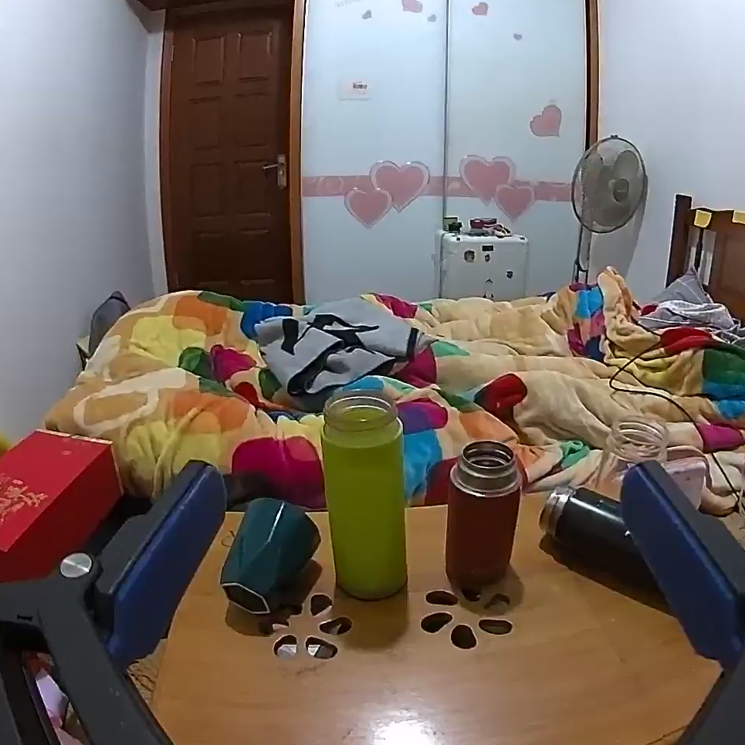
[request] Does the lime green cup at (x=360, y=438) span more than 100 mm in width?
[reply] No.
[request] Which side of the image would the red box at (x=38, y=501) move toward on its way to the lime green cup, the left or the right?
[reply] Right.
